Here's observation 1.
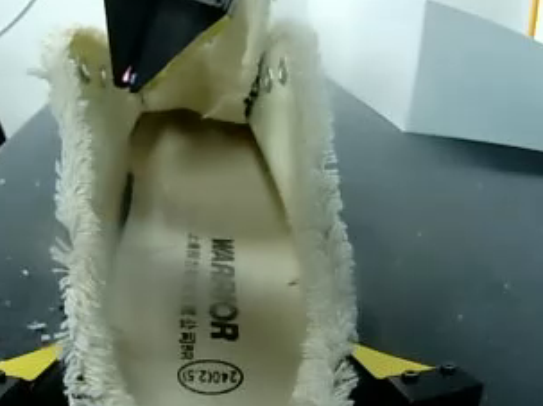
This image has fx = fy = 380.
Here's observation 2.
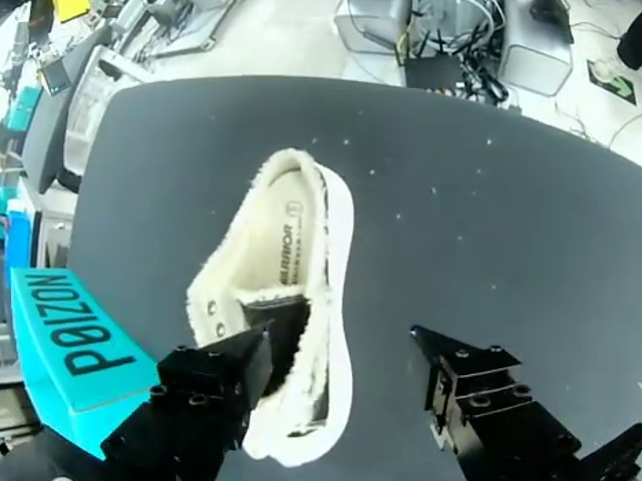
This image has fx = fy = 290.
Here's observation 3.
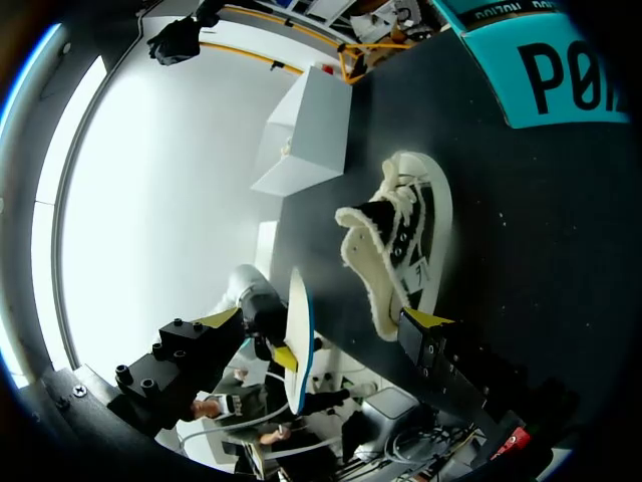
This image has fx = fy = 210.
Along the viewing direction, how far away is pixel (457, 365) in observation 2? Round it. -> 8 cm, roughly.
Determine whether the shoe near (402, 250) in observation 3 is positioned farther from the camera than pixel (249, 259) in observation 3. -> no
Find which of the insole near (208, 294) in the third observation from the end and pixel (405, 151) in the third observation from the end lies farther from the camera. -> The farther one is pixel (405, 151) in the third observation from the end.
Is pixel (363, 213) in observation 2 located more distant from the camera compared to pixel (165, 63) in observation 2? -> no
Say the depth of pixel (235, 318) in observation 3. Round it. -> 10 cm or so.
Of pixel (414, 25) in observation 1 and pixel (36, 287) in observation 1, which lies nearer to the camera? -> I'd say pixel (36, 287) in observation 1.
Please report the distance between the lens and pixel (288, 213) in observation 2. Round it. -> About 23 cm.
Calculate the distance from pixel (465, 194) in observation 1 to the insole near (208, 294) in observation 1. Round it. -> 23 cm
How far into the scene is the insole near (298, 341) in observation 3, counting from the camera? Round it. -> Close to 23 cm.
